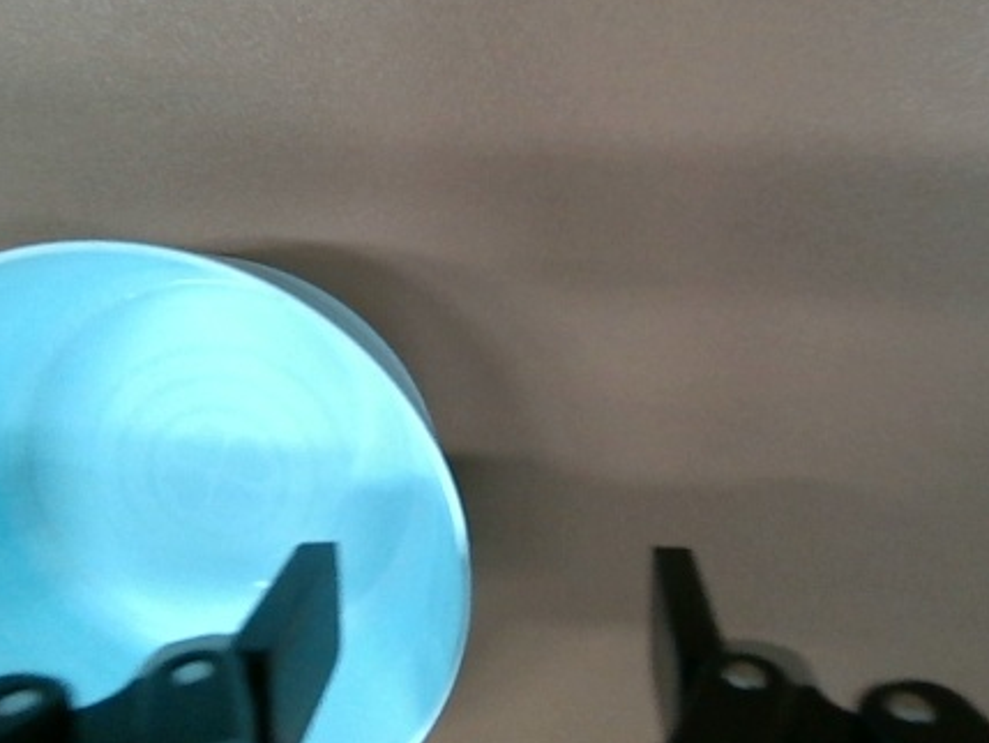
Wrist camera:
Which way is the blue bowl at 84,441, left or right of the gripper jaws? Left
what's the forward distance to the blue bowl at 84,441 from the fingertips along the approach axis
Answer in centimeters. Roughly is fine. Roughly 3 cm
